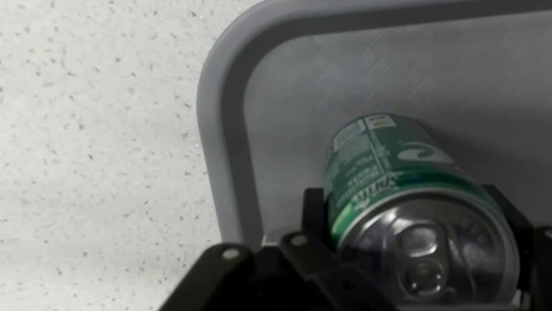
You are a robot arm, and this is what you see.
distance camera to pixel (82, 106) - 23.5 centimeters
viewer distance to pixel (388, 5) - 19.1 centimeters
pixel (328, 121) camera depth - 22.5 centimeters
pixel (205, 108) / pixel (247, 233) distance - 7.3 centimeters
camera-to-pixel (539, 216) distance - 23.4 centimeters
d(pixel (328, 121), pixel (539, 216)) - 13.4 centimeters
